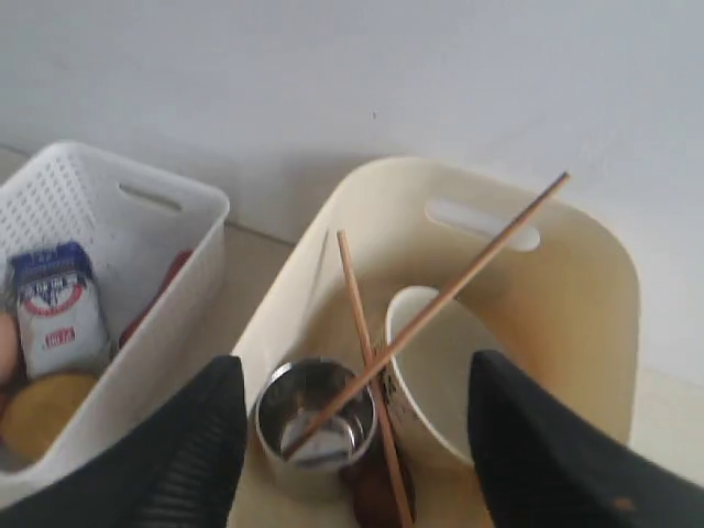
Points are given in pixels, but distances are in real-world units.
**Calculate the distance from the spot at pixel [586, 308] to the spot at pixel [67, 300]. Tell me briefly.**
33.3 cm or so.

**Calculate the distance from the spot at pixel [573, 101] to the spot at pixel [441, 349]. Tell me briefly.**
20.6 cm or so.

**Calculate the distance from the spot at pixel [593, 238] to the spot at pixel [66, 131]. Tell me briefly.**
41.7 cm or so.

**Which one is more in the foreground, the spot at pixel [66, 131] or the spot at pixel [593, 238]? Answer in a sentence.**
That's the spot at pixel [593, 238].

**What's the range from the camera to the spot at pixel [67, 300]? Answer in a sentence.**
It's about 36.4 cm away.

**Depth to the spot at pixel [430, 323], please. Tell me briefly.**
Looks like 42.3 cm.

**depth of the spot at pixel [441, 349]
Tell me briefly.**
Close to 41.2 cm.

